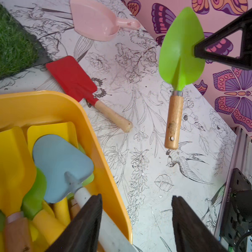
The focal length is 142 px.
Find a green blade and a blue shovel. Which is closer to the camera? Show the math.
Green blade: at (34, 191), depth ~ 17.6 cm
Blue shovel: at (61, 166), depth ~ 20.4 cm
Compare the depths: 17.6 < 20.4
Closer: green blade
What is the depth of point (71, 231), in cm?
6.5
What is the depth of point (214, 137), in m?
0.46
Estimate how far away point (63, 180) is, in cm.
19.8
